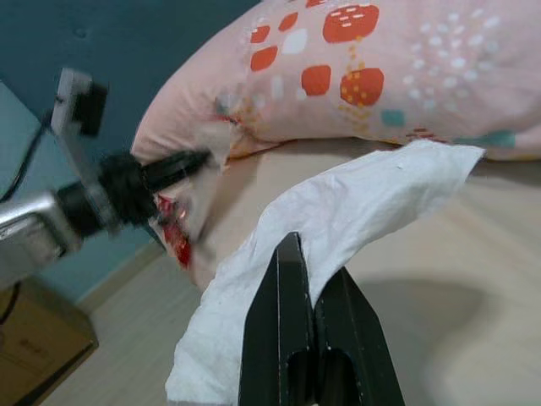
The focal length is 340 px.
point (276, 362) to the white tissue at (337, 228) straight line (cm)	3.9
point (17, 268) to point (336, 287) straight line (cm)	31.4
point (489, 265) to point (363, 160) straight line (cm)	14.5
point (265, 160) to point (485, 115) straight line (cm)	25.4
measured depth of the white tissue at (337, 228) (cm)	9.2
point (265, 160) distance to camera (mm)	433
